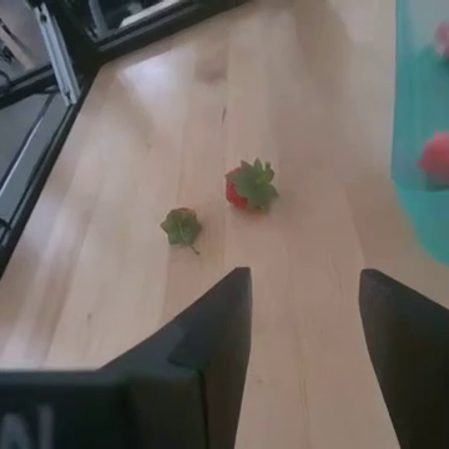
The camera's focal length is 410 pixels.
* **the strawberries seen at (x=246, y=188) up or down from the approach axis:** down
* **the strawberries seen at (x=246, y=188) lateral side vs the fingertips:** left
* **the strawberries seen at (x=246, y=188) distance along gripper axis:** 0.183 m
